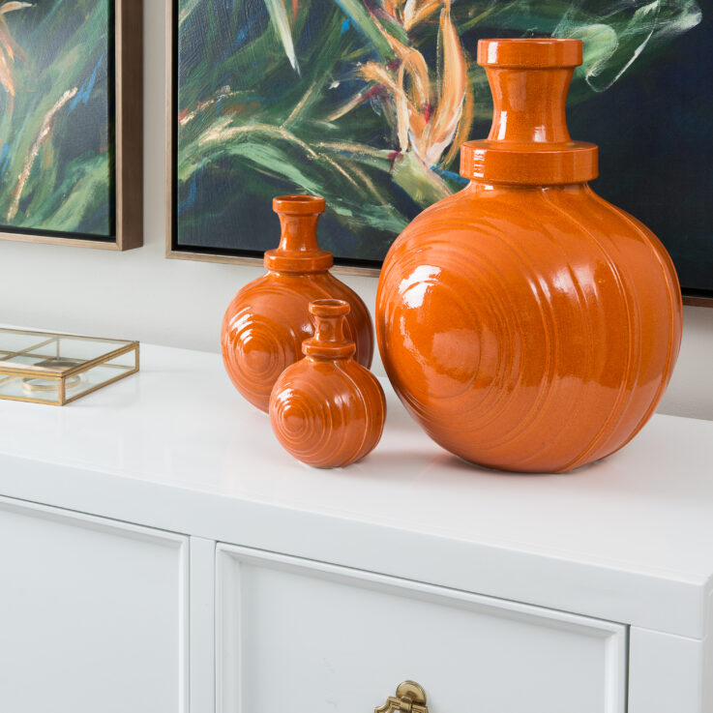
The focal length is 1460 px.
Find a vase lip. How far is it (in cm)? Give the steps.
Position in the image: (530, 52)
Opposite edges: (478, 52), (581, 53)
Apparent size = √((581 − 478)² + (53 − 52)²) = 103 px
Physical size ≈ 10.0 cm
Distance = focal length × physical size ÷ apparent size = 1460 × 10.0 ÷ 103 = 141.7 cm
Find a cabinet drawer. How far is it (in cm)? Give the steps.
Position in the image: (400, 643)
Opposite edges: (217, 623), (623, 669)
Apparent size = √((623 − 217)² + (669 − 623)²) = 409 px
Physical size ≈ 38.8 cm
Distance = focal length × physical size ÷ apparent size = 1460 × 38.8 ÷ 409 = 138.5 cm
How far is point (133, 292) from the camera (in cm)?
209.8
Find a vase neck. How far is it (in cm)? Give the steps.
Position in the image: (528, 116)
Opposite edges: (528, 41), (528, 184)
Apparent size = 184 − 41 = 143 px
Physical size ≈ 14.0 cm
Distance = focal length × physical size ÷ apparent size = 1460 × 14.0 ÷ 143 = 142.9 cm
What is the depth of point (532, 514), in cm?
138.7
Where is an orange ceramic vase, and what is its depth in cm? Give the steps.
Position in the image: (527, 291)
Opposite edges: (524, 42), (533, 471)
Apparent size = √((533 − 524)² + (471 − 42)²) = 429 px
Physical size ≈ 41.7 cm
Distance = focal length × physical size ÷ apparent size = 1460 × 41.7 ÷ 429 = 141.9 cm
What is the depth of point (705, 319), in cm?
172.3
